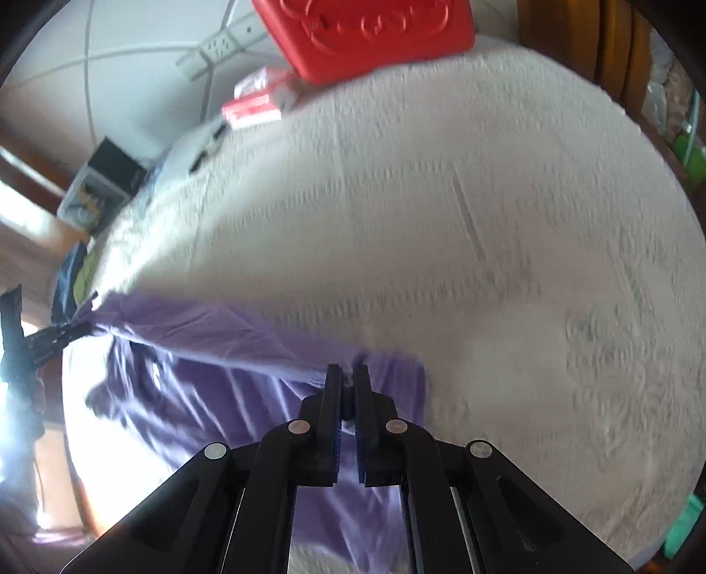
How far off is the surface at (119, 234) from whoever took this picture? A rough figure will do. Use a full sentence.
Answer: The distance from the camera to the surface at (119, 234) is 19 inches.
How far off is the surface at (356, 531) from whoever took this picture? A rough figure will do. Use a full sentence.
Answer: The distance from the camera to the surface at (356, 531) is 6 inches.
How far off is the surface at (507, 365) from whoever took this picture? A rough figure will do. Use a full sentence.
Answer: The distance from the camera to the surface at (507, 365) is 7 inches.
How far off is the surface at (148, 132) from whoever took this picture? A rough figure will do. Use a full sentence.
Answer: The distance from the camera to the surface at (148, 132) is 22 inches.
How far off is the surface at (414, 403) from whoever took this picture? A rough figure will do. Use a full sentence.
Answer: The distance from the camera to the surface at (414, 403) is 7 inches.
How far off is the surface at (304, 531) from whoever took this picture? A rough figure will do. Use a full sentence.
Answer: The distance from the camera to the surface at (304, 531) is 6 inches.
